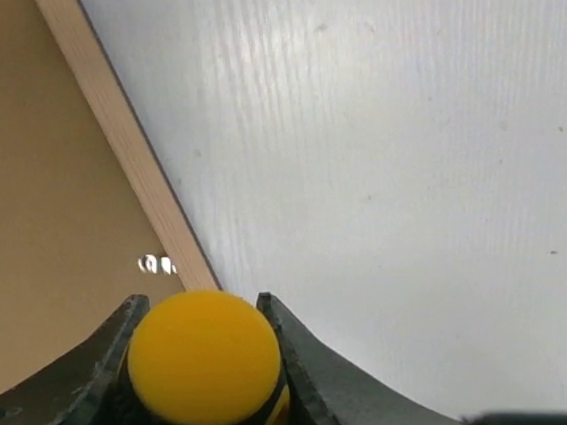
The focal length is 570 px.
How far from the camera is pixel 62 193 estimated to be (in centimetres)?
26.2

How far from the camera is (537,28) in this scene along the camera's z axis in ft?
0.958

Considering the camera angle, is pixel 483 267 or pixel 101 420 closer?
pixel 101 420

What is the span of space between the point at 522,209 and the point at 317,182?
0.117 meters

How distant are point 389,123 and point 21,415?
0.251m

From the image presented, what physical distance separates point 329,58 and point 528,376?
0.239 metres

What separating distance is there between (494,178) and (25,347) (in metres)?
0.265

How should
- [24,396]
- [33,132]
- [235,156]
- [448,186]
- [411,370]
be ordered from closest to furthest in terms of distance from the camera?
[24,396] < [33,132] < [235,156] < [448,186] < [411,370]

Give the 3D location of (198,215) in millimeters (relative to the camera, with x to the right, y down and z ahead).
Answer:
(-45, 1, 286)

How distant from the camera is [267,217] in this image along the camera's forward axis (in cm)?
29.5

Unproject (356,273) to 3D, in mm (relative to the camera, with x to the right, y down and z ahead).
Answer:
(38, 33, 319)

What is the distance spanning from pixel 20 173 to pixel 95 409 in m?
0.208

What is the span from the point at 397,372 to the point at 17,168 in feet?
0.802

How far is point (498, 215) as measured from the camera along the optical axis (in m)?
0.325

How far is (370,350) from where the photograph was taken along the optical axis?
1.111ft

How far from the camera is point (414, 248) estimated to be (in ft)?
1.053

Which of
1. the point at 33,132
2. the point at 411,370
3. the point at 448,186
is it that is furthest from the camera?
the point at 411,370

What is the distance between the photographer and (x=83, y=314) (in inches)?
11.18

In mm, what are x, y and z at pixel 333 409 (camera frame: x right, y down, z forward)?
(6, 26, 76)

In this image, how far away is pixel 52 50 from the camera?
0.240 meters

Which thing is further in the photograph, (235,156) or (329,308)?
(329,308)

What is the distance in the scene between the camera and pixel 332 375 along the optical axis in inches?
3.55
